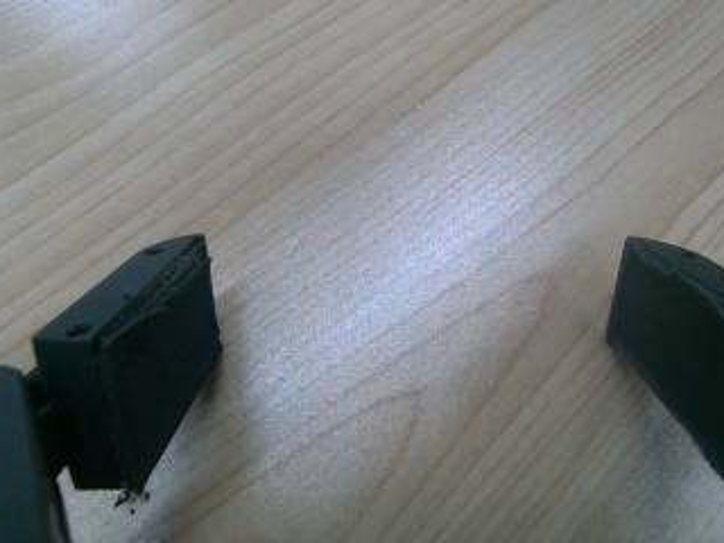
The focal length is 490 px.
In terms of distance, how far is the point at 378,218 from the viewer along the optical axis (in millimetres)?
114

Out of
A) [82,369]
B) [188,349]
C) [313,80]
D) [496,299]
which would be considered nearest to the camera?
[82,369]

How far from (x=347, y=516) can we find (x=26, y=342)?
0.074m

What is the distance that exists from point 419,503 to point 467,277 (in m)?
0.047

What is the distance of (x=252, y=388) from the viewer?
0.098m

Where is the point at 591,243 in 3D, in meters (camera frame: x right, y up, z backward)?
(0.053, 0.007, -0.111)

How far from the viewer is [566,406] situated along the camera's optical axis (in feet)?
0.314

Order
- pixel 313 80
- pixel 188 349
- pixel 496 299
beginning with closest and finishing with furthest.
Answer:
pixel 188 349
pixel 496 299
pixel 313 80

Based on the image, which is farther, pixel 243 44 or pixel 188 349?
pixel 243 44

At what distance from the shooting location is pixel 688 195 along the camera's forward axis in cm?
11.6

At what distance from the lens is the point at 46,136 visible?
0.124 meters

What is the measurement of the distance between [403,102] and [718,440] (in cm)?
10.0

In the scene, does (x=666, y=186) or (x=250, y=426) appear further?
(x=666, y=186)

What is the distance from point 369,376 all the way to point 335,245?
0.100ft

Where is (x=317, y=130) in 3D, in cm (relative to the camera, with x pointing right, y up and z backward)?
(-1.1, 3.6, -12.5)

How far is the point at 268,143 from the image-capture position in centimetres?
12.3

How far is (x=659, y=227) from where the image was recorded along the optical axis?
0.112 m

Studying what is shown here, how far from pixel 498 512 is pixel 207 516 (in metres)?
0.053

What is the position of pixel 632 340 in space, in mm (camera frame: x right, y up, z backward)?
(49, -12, -86)

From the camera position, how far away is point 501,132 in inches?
4.89

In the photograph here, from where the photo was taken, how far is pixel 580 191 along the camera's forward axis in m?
0.117

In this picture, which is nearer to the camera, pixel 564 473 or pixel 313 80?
pixel 564 473

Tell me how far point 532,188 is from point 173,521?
0.103m
